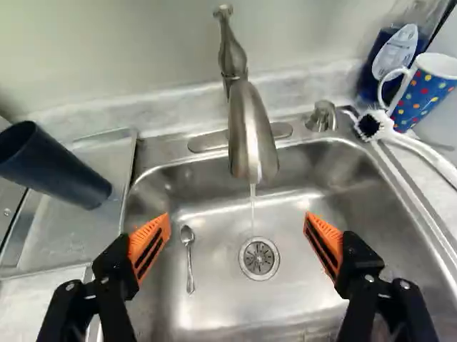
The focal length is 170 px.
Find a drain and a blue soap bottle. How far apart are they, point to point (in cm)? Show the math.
Drain: pixel (259, 254), depth: about 48.6 cm
Blue soap bottle: pixel (402, 39), depth: about 30.7 cm
Gap across the image: about 54.4 cm
Depth gap = 48.6 - 30.7 = 17.9 cm
Straight-line distance = sqrt(gap across the image^2 + depth gap^2) = sqrt(54.4^2 + 17.9^2) = 57.3 cm
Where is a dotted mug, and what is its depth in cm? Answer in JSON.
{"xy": [421, 89], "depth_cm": 30.4}
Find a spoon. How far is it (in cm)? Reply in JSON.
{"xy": [186, 234], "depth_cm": 50.7}
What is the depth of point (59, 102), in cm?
39.4
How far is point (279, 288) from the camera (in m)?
0.438
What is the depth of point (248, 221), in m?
0.532
